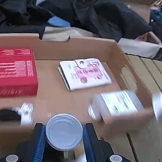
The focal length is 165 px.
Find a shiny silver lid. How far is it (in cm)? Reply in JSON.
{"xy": [64, 131], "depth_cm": 12.4}
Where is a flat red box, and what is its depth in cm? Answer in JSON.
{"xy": [8, 72], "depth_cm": 28.7}
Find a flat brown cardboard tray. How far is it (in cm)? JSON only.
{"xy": [118, 50], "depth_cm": 37.2}
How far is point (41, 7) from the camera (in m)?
0.508
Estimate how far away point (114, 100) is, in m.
0.281
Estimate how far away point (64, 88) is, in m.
0.337
